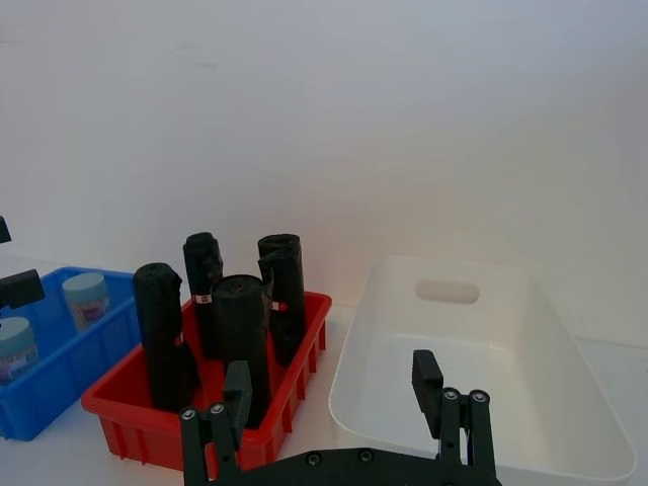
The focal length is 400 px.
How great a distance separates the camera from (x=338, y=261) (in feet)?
1.959

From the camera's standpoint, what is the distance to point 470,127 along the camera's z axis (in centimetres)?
47.8

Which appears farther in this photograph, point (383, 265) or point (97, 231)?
point (97, 231)

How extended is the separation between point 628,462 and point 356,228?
1.275 feet

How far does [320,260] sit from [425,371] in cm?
45.8

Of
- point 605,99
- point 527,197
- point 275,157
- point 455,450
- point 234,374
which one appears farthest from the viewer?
point 275,157

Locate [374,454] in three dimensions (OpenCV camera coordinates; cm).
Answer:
(1.5, 6.0, 11.2)

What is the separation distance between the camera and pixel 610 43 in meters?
0.411

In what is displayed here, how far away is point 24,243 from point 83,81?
14.75 inches

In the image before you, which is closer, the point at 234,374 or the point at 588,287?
the point at 234,374

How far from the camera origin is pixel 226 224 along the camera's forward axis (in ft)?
2.065

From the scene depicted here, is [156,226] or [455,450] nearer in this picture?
[455,450]

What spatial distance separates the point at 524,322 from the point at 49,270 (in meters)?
0.805

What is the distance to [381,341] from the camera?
1.718 ft

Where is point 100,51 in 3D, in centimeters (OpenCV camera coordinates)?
(-32.7, -28.4, 58.2)

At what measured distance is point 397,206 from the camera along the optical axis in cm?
54.0

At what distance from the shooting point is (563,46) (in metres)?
0.423

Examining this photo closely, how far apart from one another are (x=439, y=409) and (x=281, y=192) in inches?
18.71

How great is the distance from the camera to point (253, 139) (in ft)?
1.854

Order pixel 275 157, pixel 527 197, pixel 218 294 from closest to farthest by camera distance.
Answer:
pixel 218 294 → pixel 527 197 → pixel 275 157

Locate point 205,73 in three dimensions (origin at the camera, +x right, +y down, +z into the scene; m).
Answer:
(-0.163, -0.236, 0.551)

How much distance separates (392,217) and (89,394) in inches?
15.71

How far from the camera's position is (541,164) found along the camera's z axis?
0.470 m
